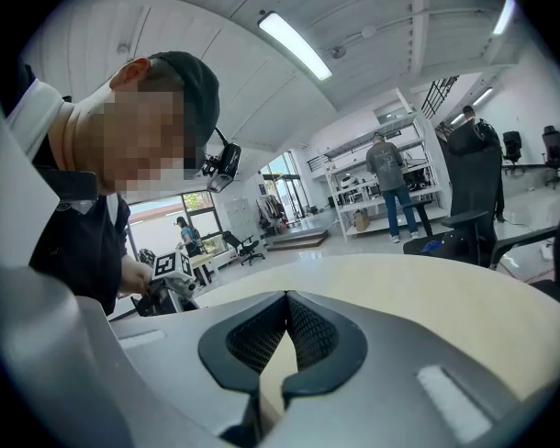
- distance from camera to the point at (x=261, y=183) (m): 5.4
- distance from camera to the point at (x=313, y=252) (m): 2.9
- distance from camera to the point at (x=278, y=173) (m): 5.1
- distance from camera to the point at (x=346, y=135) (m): 5.7
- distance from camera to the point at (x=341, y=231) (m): 3.4
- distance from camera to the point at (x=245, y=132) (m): 2.7
